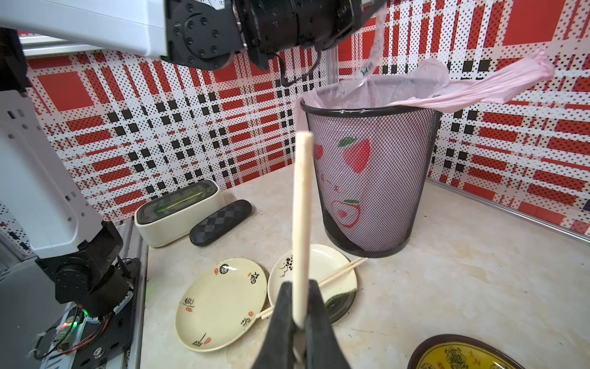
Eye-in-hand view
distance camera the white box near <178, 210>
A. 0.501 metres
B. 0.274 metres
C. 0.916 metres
A
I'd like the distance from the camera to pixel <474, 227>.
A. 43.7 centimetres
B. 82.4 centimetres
A
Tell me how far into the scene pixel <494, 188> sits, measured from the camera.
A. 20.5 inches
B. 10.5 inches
A
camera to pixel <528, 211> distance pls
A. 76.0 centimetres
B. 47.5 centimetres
B
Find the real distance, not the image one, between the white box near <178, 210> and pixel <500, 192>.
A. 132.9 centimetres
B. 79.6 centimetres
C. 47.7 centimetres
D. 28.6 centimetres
B
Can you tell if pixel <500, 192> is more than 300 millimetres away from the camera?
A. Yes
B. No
A
